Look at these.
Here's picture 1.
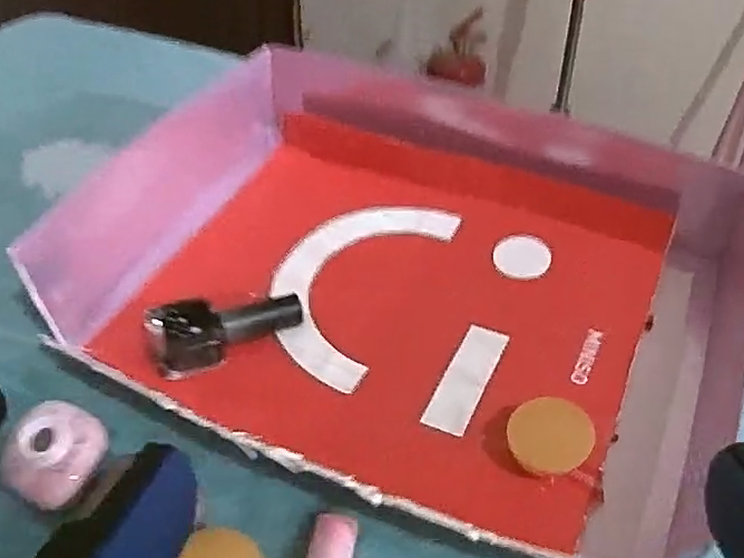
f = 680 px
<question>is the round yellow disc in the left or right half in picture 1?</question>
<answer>right</answer>
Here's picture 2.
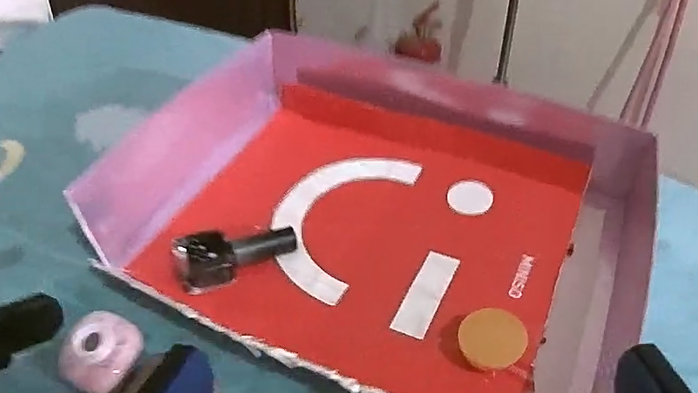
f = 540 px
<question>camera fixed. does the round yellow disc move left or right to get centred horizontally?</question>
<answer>left</answer>
